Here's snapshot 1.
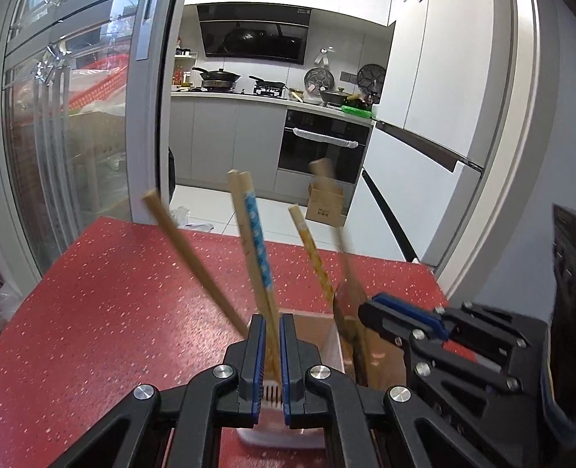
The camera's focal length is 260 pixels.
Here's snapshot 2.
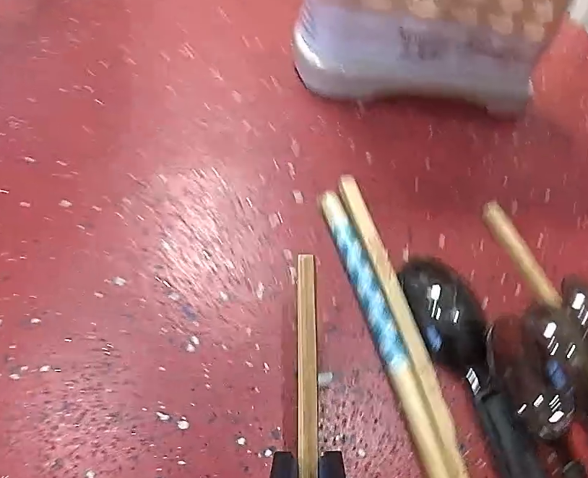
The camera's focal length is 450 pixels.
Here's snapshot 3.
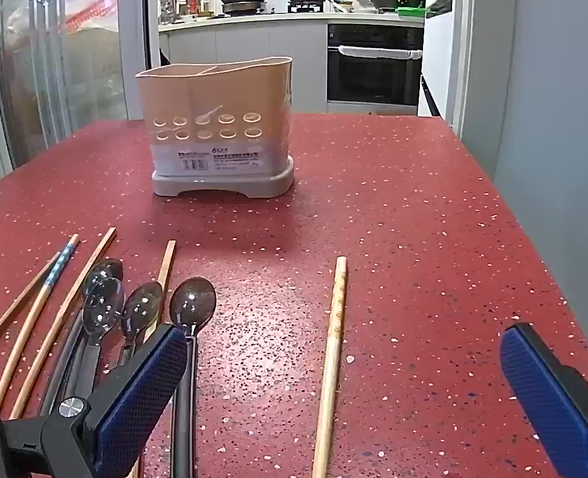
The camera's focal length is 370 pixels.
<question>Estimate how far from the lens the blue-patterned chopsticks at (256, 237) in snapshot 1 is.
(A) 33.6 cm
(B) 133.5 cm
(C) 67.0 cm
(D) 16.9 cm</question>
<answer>(D) 16.9 cm</answer>
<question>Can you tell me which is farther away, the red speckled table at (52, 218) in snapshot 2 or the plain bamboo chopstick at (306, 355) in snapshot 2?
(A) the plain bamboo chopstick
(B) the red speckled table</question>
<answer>(B) the red speckled table</answer>
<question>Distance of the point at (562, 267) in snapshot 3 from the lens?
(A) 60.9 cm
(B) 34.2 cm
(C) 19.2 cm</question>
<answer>(A) 60.9 cm</answer>
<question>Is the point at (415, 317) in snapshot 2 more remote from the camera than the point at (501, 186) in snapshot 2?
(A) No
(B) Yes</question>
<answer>(A) No</answer>
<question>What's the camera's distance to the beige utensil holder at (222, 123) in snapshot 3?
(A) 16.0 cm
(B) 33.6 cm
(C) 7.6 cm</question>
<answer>(B) 33.6 cm</answer>
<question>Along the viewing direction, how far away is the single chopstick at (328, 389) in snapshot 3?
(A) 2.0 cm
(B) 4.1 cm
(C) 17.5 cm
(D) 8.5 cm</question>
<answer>(C) 17.5 cm</answer>
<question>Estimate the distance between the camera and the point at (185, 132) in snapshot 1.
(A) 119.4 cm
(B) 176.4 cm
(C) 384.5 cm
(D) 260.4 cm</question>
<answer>(B) 176.4 cm</answer>
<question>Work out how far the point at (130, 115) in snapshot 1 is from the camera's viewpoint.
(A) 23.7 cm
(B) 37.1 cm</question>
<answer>(B) 37.1 cm</answer>
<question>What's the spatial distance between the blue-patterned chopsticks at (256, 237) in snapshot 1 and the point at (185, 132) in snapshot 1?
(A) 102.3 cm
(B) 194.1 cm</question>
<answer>(B) 194.1 cm</answer>
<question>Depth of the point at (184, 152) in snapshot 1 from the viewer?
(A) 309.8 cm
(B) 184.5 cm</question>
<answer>(B) 184.5 cm</answer>
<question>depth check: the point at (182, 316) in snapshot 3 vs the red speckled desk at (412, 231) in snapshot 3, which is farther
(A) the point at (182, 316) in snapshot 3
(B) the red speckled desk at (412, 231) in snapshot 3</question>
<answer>(B) the red speckled desk at (412, 231) in snapshot 3</answer>
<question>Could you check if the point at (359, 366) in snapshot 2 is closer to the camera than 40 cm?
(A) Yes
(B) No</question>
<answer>(A) Yes</answer>
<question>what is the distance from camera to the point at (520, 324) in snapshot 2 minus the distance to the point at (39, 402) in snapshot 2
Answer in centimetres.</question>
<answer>2.2 cm</answer>
